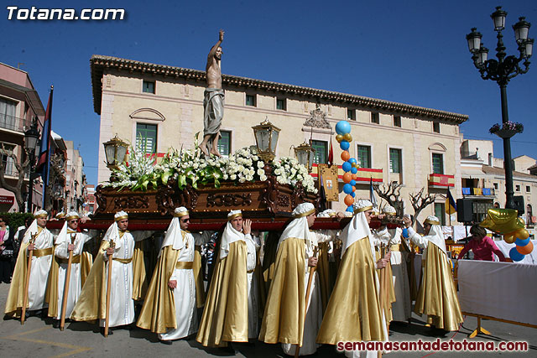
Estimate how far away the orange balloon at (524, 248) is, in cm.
705.5
